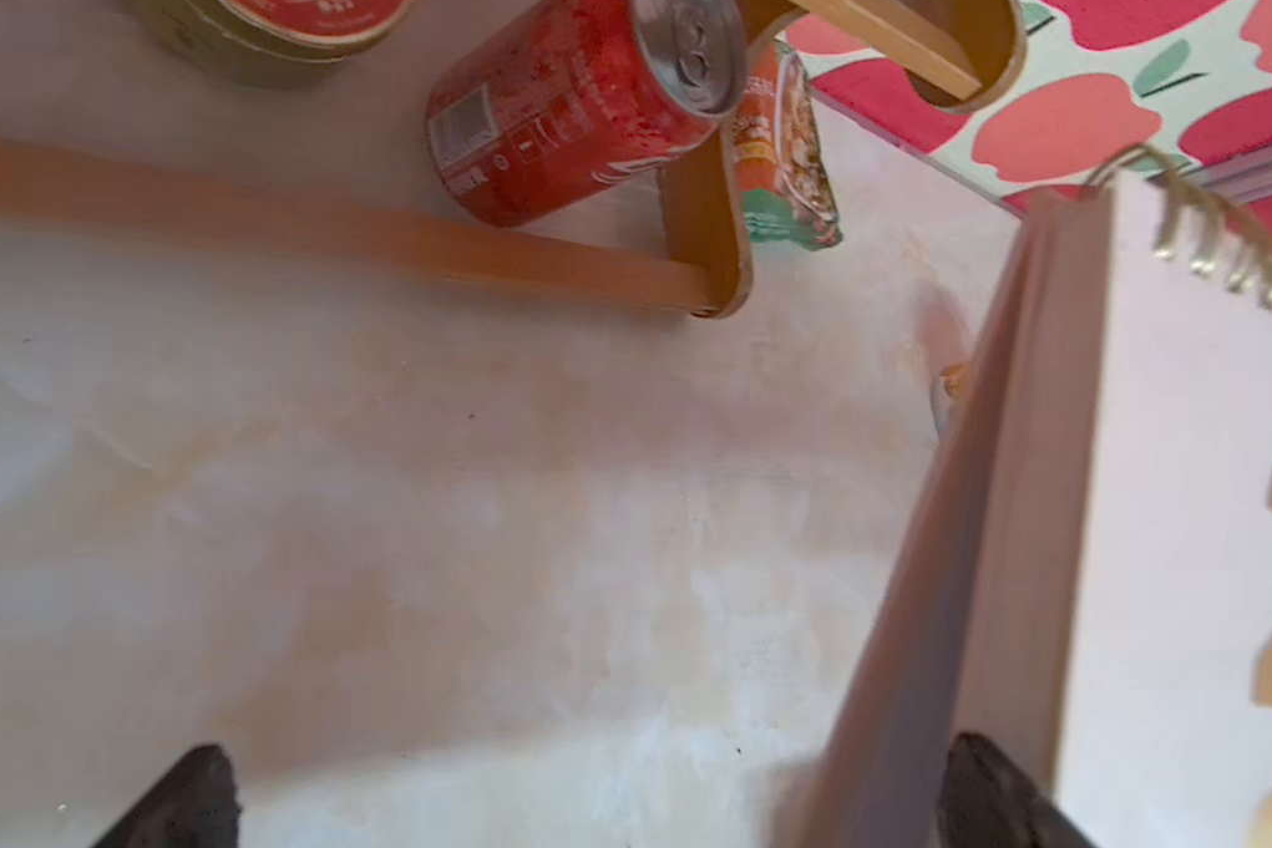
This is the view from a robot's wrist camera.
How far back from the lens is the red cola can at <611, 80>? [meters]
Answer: 0.250
